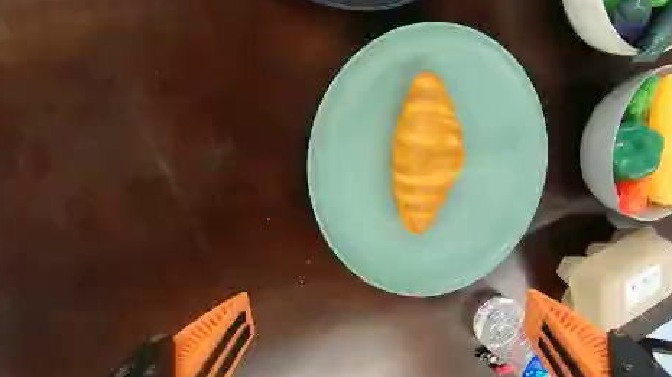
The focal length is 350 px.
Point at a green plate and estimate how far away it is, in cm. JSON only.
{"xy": [484, 217], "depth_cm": 38.7}
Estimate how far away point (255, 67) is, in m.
0.277
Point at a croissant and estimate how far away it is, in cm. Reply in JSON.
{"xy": [427, 152], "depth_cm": 30.0}
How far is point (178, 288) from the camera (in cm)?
29.2
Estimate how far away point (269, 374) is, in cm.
34.0
